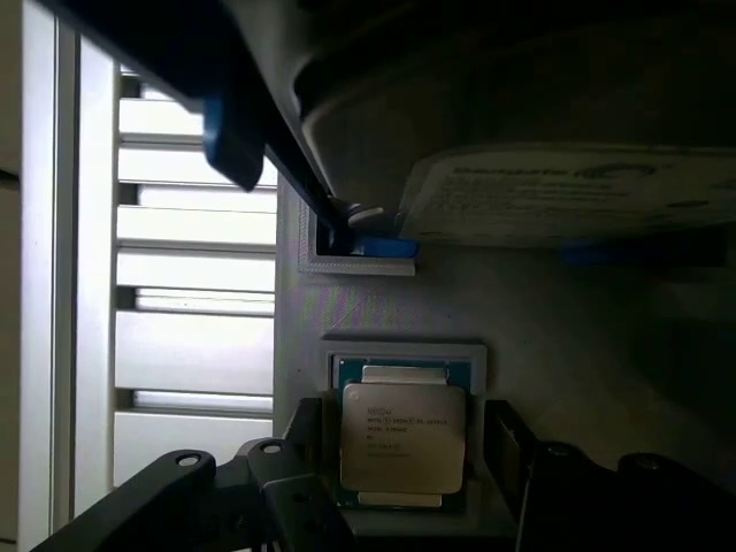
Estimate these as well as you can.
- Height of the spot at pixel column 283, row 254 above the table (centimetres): 0
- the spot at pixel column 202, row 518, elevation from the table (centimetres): 7
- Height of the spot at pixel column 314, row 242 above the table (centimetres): 4
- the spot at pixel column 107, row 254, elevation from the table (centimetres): 0
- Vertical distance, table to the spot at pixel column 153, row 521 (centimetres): 9
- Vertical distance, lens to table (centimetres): 16
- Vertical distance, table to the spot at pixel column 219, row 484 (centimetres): 7
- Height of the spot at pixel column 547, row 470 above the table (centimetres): 7
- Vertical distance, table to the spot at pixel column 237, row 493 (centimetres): 7
